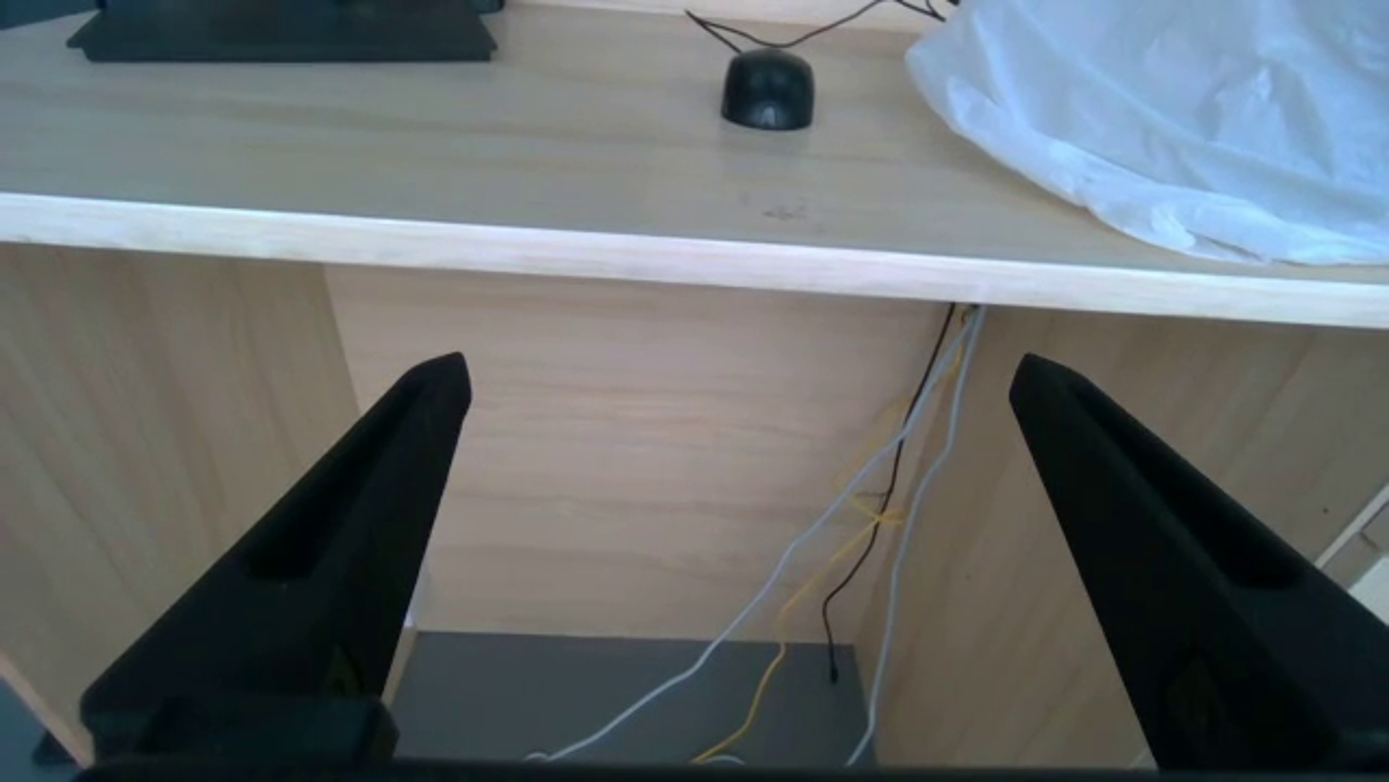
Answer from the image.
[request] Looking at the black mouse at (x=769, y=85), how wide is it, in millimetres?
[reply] I'd say 48 mm.
